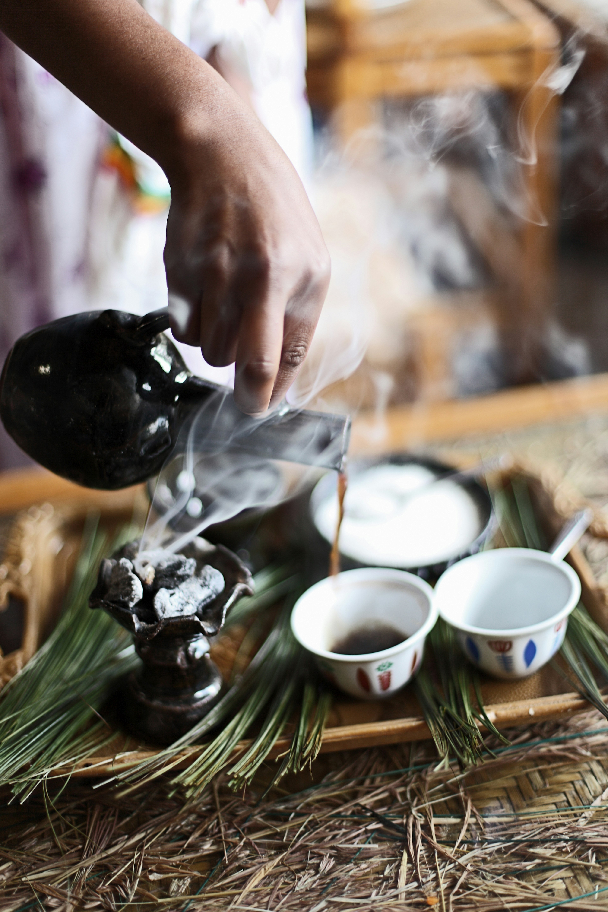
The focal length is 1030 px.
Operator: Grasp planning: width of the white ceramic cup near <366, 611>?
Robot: Roughly 7 cm
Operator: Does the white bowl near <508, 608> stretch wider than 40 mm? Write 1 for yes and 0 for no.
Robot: 1
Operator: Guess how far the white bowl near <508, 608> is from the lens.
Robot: Roughly 54 cm
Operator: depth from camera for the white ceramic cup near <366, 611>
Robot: Roughly 54 cm
